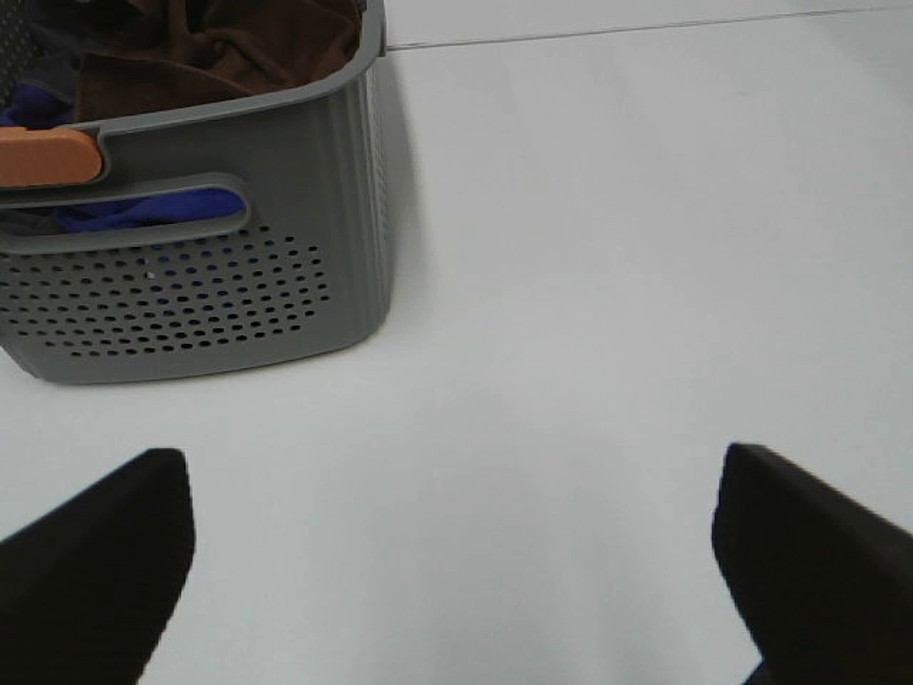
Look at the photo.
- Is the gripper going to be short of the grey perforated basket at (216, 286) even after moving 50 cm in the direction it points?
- No
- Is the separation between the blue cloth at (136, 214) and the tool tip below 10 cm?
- No
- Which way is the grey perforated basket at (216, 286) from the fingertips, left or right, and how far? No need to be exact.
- 12 cm to the left
